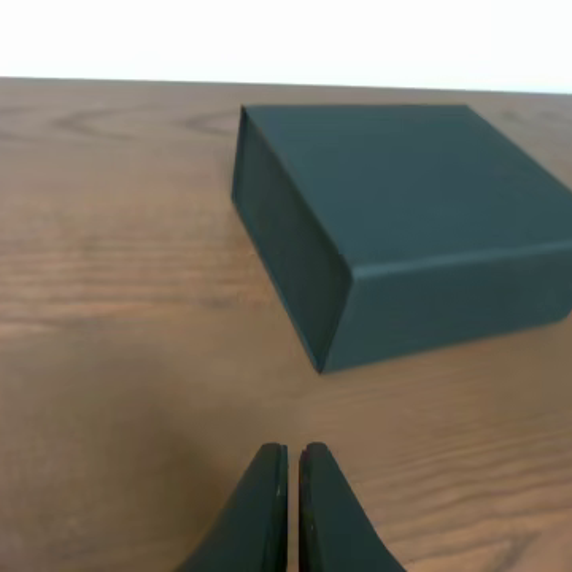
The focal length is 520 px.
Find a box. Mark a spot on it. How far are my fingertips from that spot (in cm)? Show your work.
Where the fingertips would meet: at (286, 469), depth ≈ 9.5 cm
Box: at (431, 245), depth ≈ 27.7 cm
Forward = object depth − fingertip depth = 27.7 − 9.5 = 18.2 cm
Right of the fingertips ≈ 7.6 cm
Down from the fingertips ≈ -5.6 cm
Straight-line distance = √(forward² + right² + down²) = √(18.2² + 7.6² + (-5.6)²) = 20.5 cm
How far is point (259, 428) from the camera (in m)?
0.272
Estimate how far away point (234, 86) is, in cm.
58.7
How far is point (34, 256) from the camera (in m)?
0.334
